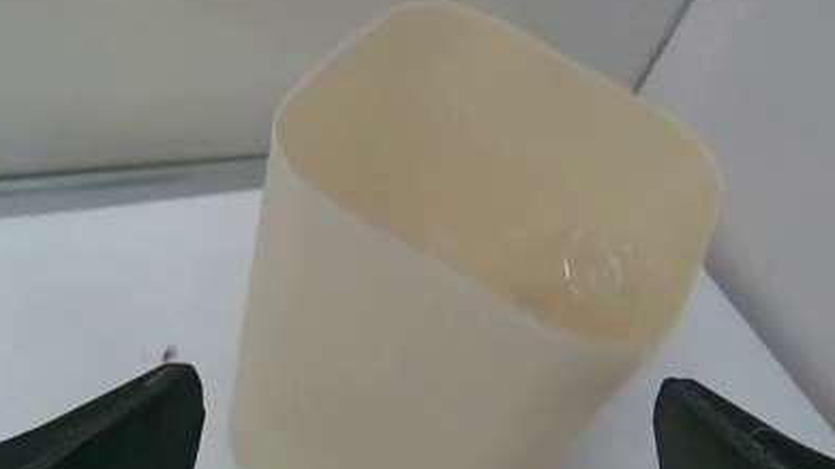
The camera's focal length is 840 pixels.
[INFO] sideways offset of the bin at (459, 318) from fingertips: right: 0.5 cm
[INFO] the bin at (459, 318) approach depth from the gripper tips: 13.4 cm
